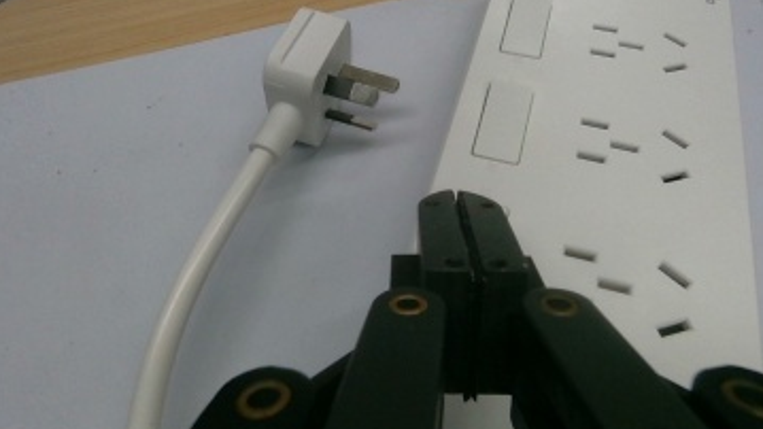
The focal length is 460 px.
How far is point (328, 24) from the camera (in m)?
0.149
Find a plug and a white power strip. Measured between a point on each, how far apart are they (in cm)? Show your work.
Plug: at (313, 79), depth ≈ 13.9 cm
White power strip: at (594, 139), depth ≈ 13.6 cm
Offset in the image plane ≈ 8.5 cm
Depth offset = 13.9 - 13.6 = 0.3 cm
Total distance = √(offset in the image plane² + depth offset²) = √(8.5² + 0.3²) = 8.5 cm
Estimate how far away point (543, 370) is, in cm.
6.5
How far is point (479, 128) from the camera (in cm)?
13.8
